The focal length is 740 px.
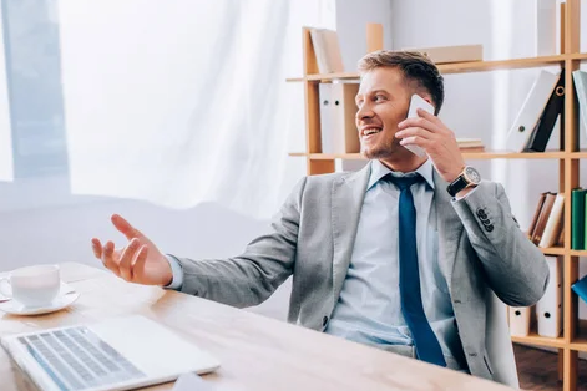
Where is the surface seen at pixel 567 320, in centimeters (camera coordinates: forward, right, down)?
(271, 99, 45)

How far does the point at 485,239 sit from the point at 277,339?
0.57m

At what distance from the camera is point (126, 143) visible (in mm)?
2815

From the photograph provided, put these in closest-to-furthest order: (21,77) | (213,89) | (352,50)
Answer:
(21,77), (213,89), (352,50)

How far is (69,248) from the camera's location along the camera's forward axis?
8.89ft

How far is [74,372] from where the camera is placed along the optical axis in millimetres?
979

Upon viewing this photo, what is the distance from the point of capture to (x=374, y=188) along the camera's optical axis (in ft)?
5.83

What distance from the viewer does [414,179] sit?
1737 mm

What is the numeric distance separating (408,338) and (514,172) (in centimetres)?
195

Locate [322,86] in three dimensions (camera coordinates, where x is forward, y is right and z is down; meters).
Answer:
(3.38, 0.13, -0.50)

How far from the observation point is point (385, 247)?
5.54ft

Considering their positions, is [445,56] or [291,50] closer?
[445,56]

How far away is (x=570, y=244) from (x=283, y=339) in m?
1.85

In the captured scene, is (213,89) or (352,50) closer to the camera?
(213,89)

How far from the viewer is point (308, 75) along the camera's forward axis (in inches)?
123

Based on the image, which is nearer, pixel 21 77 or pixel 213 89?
pixel 21 77

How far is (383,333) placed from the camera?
1.58 meters

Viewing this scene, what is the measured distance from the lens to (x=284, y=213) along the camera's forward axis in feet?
5.91

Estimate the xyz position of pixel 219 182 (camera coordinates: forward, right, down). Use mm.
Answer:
(3164, -316, -56)

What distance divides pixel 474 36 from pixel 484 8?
13cm

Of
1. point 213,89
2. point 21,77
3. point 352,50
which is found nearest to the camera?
point 21,77

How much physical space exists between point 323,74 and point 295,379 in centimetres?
226

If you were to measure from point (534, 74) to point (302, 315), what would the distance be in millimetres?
1993
